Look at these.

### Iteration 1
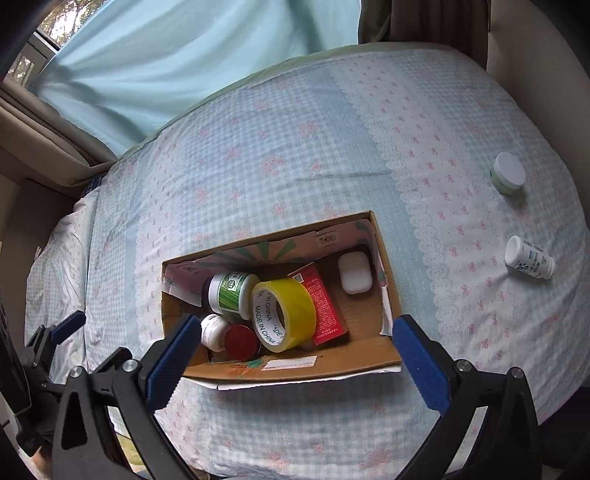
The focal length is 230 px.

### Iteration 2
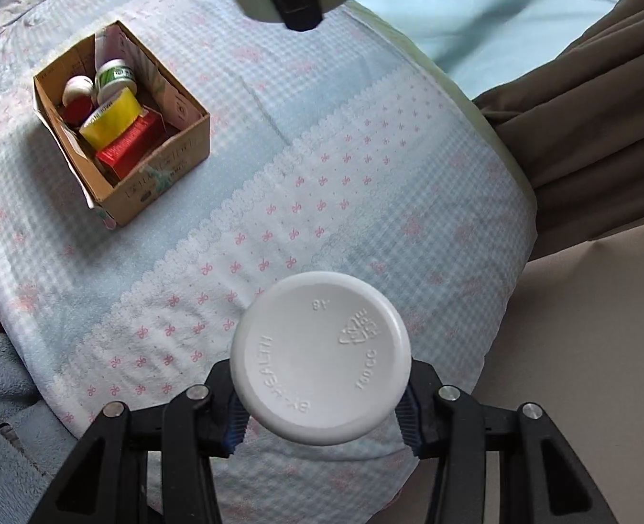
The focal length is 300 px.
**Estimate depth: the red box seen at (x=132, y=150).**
About 32.0 cm.

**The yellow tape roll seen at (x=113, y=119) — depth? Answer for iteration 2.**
About 27.7 cm.

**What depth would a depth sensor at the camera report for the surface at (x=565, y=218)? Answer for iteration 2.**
About 61.1 cm.

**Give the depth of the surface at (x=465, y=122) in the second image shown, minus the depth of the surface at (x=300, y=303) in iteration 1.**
30.1 cm.

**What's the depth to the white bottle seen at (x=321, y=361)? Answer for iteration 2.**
About 7.1 cm.

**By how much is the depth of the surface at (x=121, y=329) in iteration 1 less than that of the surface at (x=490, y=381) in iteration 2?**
14.7 cm.

